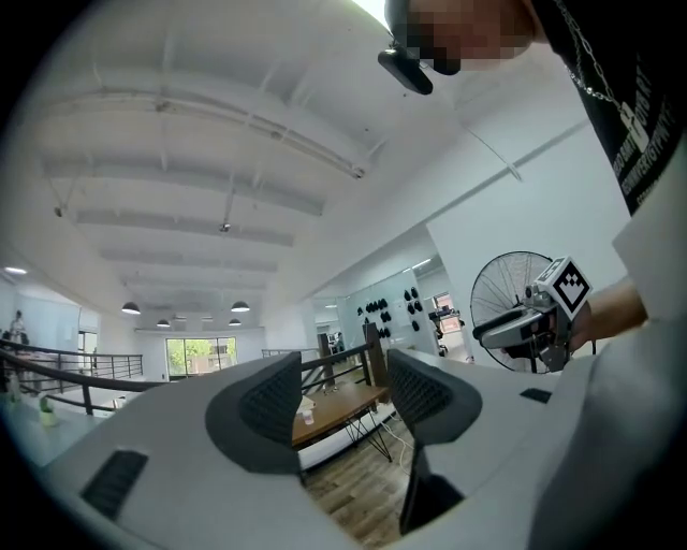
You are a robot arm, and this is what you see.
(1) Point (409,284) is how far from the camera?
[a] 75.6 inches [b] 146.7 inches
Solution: [b] 146.7 inches
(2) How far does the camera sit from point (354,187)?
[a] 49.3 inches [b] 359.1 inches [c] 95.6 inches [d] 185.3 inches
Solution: [c] 95.6 inches
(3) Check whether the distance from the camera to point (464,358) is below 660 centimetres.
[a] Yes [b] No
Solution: [a] Yes
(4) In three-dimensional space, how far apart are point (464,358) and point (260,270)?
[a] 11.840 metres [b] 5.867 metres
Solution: [b] 5.867 metres
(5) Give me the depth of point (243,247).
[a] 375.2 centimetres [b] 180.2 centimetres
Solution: [a] 375.2 centimetres
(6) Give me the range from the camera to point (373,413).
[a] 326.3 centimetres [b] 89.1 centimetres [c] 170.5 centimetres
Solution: [c] 170.5 centimetres
